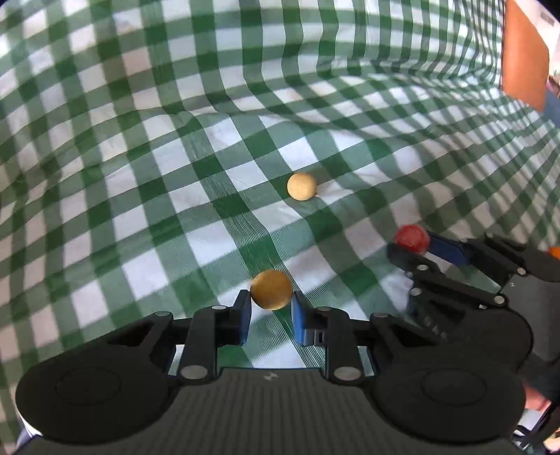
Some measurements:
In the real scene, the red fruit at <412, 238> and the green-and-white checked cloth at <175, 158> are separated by 23.9 centimeters, point to point.
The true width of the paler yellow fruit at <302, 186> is 2.7 centimeters.
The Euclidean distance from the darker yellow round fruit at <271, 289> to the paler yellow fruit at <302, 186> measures 11.5 centimeters.
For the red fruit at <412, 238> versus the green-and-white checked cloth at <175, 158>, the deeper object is the green-and-white checked cloth.
